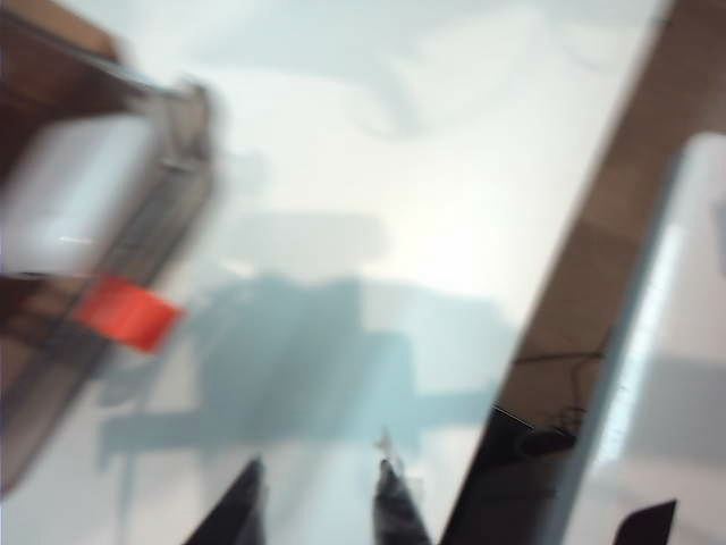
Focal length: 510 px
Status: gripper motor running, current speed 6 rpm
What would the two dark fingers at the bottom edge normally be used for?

Gripping and picking up objects

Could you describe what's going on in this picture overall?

The view is a blurry, tilted look at a pale surface with a large bluish shadow across it. A brown container with a whitish object inside and a bright orange-red patch on its edge is at the left, and dark gripper tips show at the bottom. On the right, a strip of brown floor with some dark cables separates the surface from another white one.

depth from camera for the spot at pixel (x=284, y=417)
Answer in centimetres. Digits only.

25.6

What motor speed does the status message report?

6 rpm

Identify whichever of the spot at pixel (x=319, y=487) and the spot at pixel (x=429, y=300) lies farther from the camera.

spot at pixel (x=429, y=300)

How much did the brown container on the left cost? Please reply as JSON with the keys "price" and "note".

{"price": null, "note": "The photo doesn't show what the container cost, so I can't tell."}

Check whether the distance from the camera to the table seen at (x=397, y=170) exceeds 20 centimetres.

Yep

What is the depth value of the spot at pixel (x=196, y=354) (centimetres)? Digits only.

26.0

